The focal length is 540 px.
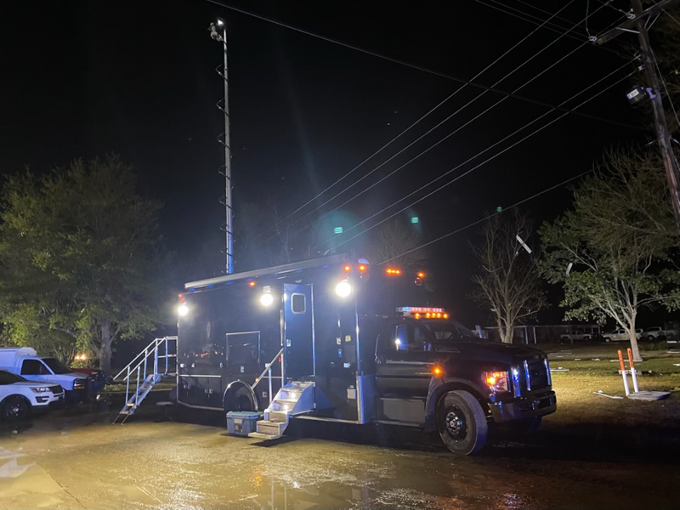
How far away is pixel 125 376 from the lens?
106 feet

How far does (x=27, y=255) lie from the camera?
76.0ft

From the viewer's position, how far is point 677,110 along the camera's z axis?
1344 centimetres

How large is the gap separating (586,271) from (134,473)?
1945cm

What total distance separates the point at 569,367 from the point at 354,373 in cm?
1578

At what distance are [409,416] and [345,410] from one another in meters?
1.33

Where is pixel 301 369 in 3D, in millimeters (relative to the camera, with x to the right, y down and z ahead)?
(-778, 2299, 10844)

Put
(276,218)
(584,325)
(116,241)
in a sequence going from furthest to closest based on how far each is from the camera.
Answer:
(584,325), (276,218), (116,241)

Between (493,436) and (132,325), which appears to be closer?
(493,436)

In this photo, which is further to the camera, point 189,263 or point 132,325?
point 189,263

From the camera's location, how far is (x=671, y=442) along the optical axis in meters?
8.38

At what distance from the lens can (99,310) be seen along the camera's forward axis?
74.3 feet

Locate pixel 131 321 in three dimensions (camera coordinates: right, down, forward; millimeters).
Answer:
(-9161, 2929, 23672)

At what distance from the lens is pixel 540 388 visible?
29.0ft

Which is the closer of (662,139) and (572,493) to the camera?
(572,493)

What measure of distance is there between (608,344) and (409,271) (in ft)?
130

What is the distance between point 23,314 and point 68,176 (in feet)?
20.1

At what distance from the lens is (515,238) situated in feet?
101

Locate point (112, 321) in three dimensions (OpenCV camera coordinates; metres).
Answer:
(-10.13, 2.97, 24.03)

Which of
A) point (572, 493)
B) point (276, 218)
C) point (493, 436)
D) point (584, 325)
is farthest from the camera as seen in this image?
point (584, 325)

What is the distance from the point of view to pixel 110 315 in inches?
916

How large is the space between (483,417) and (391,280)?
3127mm

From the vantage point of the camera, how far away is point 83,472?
815 cm
